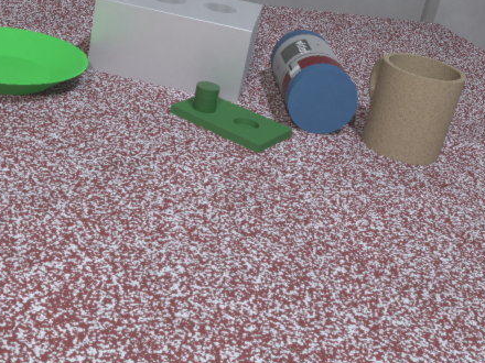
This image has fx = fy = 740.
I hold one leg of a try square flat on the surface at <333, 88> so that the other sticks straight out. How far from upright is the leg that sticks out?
90 deg

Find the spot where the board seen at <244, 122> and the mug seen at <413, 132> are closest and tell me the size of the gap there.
3 inches

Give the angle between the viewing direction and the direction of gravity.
63 deg

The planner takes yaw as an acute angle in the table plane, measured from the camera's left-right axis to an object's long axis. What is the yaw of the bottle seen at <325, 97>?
84 deg

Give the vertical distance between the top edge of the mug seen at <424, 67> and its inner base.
3 inches

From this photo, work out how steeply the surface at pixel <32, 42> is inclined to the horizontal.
33 deg

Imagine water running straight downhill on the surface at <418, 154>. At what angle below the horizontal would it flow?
89 deg

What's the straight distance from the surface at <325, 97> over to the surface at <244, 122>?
3 inches

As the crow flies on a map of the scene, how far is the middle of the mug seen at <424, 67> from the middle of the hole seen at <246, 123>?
6 inches

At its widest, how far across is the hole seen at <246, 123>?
1 inch

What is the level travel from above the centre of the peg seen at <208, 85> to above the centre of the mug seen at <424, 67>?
7 inches

